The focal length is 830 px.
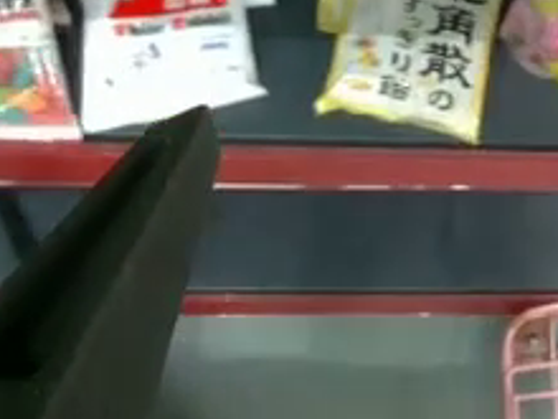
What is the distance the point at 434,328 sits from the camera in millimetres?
1099

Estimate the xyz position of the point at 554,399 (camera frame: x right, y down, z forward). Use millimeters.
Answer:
(348, 245, 1026)

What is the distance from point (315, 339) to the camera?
1116mm

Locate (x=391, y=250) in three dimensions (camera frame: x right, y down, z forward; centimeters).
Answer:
(14.4, 5.3, 105.0)

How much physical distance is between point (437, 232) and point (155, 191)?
96.5cm

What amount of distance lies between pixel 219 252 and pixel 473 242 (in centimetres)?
31.4

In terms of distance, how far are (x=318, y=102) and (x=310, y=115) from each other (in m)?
0.013

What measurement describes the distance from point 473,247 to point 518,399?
0.194m

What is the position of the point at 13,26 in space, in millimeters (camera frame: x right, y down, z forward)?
(-192, -138, 683)

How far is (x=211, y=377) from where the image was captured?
112.3 centimetres

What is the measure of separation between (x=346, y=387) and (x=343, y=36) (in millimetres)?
562

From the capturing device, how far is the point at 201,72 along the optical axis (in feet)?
2.231

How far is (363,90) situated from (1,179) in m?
0.295

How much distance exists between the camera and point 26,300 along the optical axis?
0.308 ft

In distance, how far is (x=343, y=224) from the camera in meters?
1.061

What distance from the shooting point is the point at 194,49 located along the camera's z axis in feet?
2.225

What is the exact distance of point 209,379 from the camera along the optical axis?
1.122 metres

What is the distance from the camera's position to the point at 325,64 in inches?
27.28
